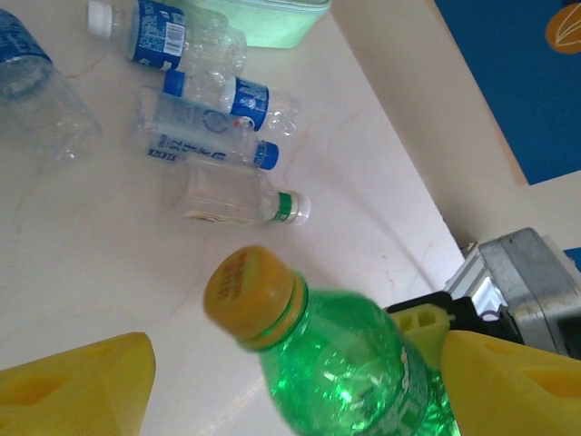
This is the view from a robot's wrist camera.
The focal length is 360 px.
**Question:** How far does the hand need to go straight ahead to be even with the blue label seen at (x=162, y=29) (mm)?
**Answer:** Approx. 332 millimetres.

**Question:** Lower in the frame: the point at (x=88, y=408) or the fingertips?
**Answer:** The point at (x=88, y=408).

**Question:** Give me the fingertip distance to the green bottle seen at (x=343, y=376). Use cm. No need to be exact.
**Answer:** Approx. 5 centimetres.

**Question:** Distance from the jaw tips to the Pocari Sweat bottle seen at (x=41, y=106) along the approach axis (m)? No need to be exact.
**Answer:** Approx. 0.24 metres.

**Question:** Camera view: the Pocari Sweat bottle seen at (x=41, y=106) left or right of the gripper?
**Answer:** Left.

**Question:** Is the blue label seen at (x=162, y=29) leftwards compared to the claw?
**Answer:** Yes.

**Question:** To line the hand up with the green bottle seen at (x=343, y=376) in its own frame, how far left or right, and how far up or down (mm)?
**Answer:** Right: 17 millimetres / down: 37 millimetres.

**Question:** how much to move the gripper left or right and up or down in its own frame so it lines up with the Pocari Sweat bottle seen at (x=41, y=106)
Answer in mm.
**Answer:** Left: 215 millimetres / up: 27 millimetres.

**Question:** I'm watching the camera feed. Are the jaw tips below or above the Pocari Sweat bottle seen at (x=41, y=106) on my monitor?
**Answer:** Below.

